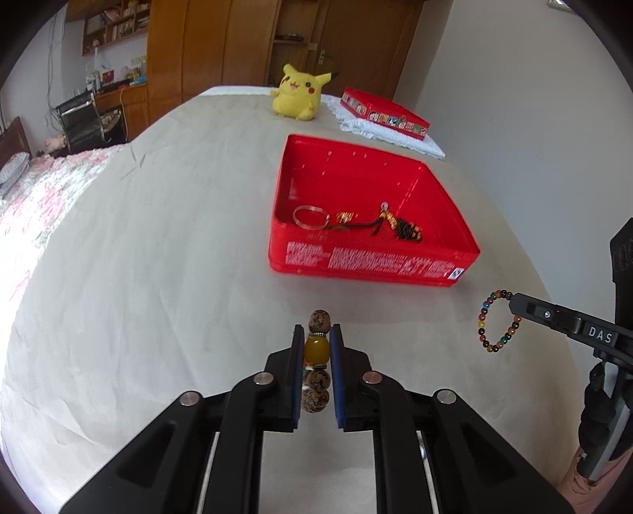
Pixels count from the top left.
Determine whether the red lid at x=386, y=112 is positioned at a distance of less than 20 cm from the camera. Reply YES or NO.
NO
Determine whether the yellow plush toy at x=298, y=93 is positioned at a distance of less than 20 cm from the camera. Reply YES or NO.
NO
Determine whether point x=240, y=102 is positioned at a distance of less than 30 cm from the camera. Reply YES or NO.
NO
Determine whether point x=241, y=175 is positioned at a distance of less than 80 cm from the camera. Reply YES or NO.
YES
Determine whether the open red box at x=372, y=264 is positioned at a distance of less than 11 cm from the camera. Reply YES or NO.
NO
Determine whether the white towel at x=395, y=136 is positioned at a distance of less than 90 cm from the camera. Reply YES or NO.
YES
